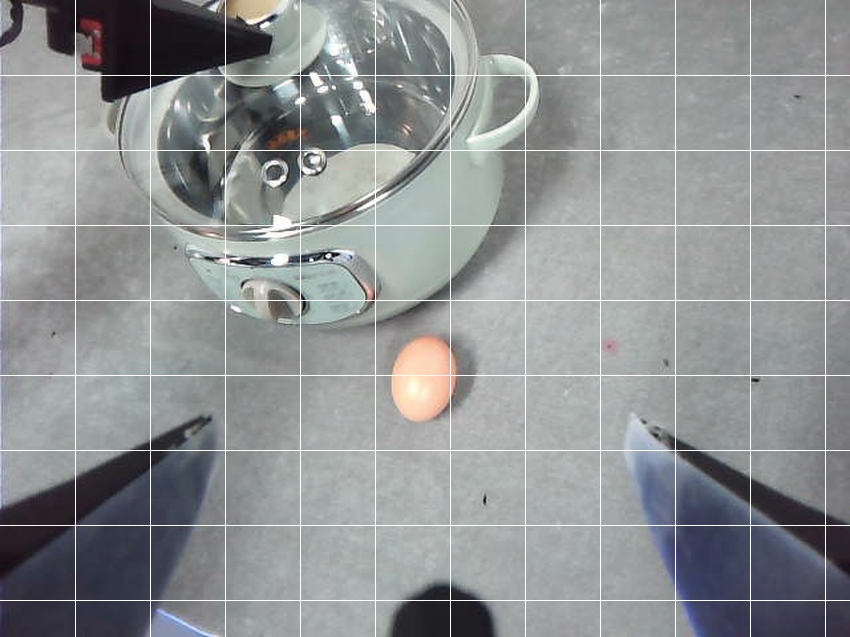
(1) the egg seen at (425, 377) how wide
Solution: 1.7 in.
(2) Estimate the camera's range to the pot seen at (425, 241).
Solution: 14.8 in.
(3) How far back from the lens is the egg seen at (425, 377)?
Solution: 15.1 in.
